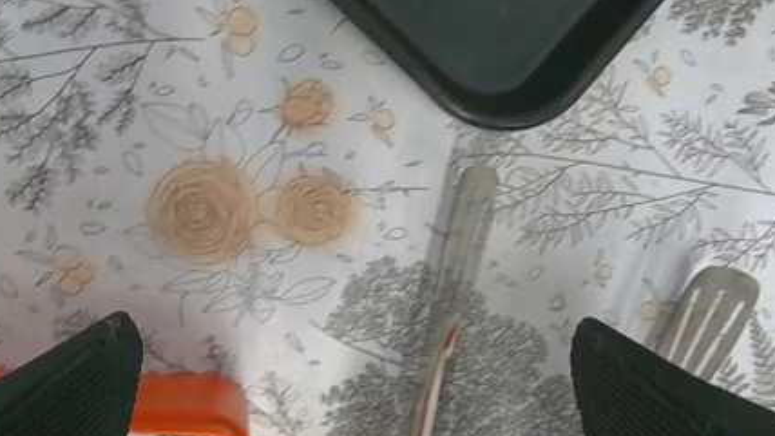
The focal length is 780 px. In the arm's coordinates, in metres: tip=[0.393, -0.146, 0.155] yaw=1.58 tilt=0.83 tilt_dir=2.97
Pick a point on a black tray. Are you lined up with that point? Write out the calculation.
Black tray: at (507, 13)
Spot straight below the gripper: (287, 259)
Gap right in the picture ≈ 0.086 m
Gap up in the picture ≈ 0.094 m
Picture right, in the arm's axes = (cos(yaw), sin(yaw)) = (cos(1.58), sin(1.58)) = (-0.009, 1.000)
Picture up, in the arm's axes = (-sin(yaw), cos(yaw)) = (-1.000, -0.009)
Move = gap right × picture right + gap up × picture up = 0.086 × (-0.009, 1.000) + 0.094 × (-1.000, -0.009) = (-0.095, 0.085) m
New position = tip + move = (0.393, -0.146) + (-0.095, 0.085) = (0.298, -0.061) m
Distance to move = √((-0.095)² + 0.085²) = 0.127 m
Lined up (within 0.02 m)? 0.127 ≥ 0.02, so no
